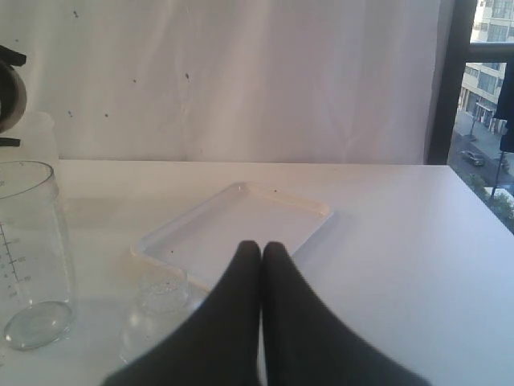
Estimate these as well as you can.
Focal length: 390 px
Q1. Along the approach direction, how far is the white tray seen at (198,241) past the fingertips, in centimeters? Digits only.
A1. 34.8

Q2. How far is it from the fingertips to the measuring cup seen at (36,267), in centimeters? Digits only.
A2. 28.9

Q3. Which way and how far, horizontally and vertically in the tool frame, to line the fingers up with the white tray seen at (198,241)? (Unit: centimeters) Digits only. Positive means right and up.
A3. (-7.1, -18.4)

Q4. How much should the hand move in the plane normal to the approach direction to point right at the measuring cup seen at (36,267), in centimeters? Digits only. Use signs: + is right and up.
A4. (-18.4, -11.6)

